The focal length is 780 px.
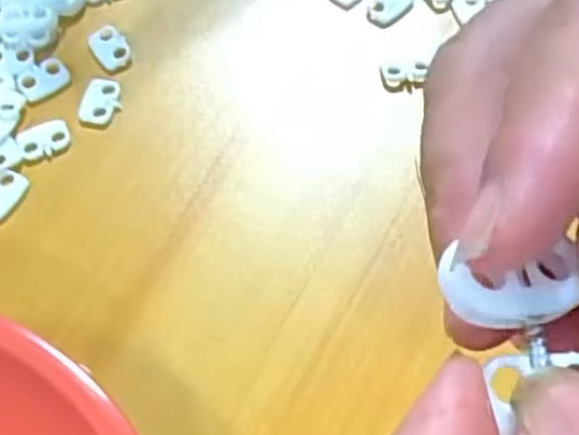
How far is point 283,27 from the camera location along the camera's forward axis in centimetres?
30.1

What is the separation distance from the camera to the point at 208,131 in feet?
0.928

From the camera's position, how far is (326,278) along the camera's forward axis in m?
0.257

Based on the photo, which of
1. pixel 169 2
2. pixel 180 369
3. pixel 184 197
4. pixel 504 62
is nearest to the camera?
pixel 504 62

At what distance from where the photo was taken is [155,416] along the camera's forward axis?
23.8 cm

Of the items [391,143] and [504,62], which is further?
[391,143]

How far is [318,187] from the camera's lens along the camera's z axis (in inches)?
10.66

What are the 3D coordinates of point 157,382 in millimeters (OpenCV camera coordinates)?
(-41, 52, 243)

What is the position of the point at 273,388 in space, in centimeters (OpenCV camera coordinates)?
(-0.5, 5.2, 24.0)

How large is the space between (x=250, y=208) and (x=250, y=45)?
0.225 ft

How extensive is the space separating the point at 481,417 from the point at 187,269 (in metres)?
0.167

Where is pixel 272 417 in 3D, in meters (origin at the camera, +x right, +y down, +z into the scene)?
(-0.005, 0.060, 0.236)

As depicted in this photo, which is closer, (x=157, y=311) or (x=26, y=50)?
(x=157, y=311)

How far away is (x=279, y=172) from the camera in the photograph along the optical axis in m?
0.275

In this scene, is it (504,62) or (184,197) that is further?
(184,197)

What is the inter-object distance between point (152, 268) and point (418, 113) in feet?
0.357

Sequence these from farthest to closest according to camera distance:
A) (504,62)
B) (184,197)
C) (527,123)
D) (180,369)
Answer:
(184,197)
(180,369)
(504,62)
(527,123)

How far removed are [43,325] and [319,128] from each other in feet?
0.380

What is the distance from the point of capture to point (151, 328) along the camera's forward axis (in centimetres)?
25.0

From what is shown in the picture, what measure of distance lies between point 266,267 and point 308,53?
8.8 centimetres

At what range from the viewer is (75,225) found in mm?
265

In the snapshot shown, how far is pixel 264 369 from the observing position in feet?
0.797

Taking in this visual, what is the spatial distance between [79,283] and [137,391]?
42mm
